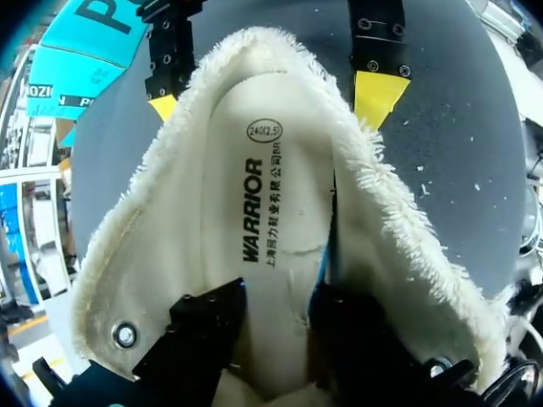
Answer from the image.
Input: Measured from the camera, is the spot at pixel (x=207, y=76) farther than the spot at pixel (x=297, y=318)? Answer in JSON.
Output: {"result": false}
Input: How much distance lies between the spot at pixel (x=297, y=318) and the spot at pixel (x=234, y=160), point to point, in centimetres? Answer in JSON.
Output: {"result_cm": 9.1}
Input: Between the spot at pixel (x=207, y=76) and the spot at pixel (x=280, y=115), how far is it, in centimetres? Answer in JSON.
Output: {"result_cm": 3.9}
